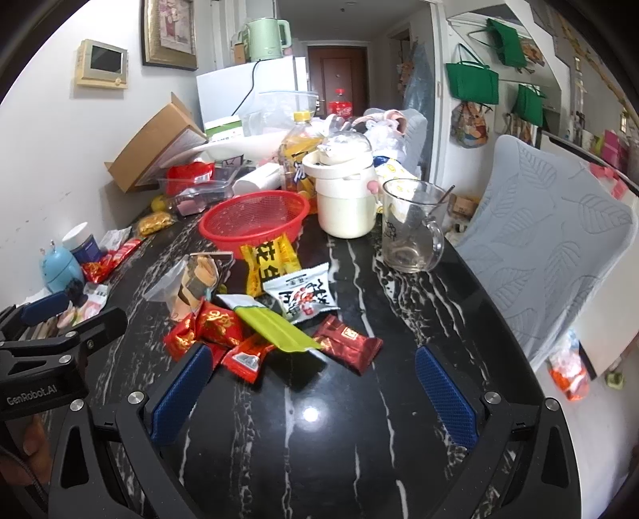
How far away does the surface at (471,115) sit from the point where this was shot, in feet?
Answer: 4.4 feet.
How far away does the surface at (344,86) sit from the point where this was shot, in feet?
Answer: 9.7 feet.
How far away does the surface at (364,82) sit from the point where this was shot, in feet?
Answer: 9.5 feet.
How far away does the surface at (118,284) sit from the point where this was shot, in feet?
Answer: 1.1 feet.
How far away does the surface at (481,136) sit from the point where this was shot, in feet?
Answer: 4.6 feet.
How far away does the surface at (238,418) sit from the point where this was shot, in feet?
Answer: 0.6 feet.
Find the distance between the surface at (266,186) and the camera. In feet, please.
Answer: 1.7 feet.
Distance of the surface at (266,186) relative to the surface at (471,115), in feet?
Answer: 6.2 feet.
